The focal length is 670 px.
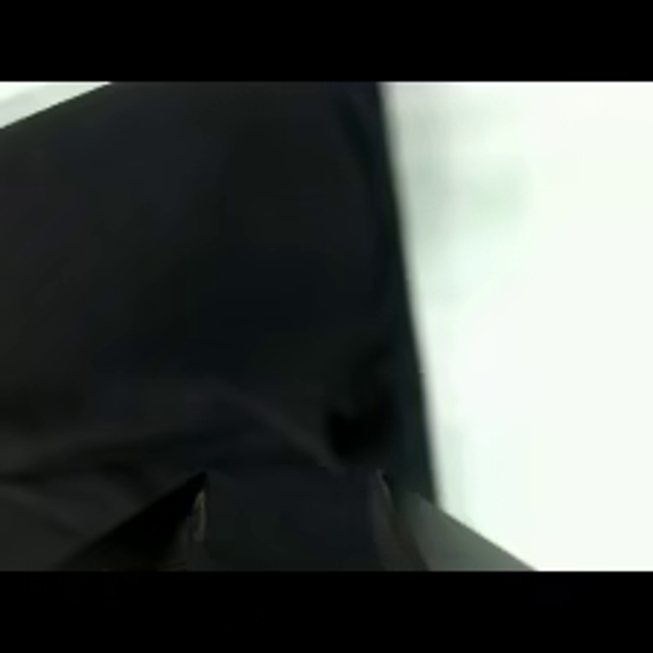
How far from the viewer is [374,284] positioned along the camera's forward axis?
20.2 cm

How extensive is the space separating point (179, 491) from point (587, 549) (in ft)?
0.44

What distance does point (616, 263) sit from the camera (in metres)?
0.17

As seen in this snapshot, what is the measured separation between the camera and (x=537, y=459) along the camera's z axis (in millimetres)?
209

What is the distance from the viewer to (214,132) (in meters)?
0.20

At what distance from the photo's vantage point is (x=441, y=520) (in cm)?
15.6

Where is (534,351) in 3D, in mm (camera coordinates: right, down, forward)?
(73, -3, 194)

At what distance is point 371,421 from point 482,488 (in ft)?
0.15

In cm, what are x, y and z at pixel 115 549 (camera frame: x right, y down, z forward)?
(-3.5, 3.9, 13.8)

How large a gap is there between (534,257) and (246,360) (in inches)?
3.63

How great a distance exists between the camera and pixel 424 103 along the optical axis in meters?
0.18

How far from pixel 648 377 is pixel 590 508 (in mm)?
49

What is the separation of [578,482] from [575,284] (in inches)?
2.56

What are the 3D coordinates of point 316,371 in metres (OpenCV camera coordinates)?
(0.010, 0.003, 0.211)

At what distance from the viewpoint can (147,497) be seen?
0.788 feet

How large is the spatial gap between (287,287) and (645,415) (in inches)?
4.30

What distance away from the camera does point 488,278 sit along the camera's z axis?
19.0cm

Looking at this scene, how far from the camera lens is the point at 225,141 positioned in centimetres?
20.2
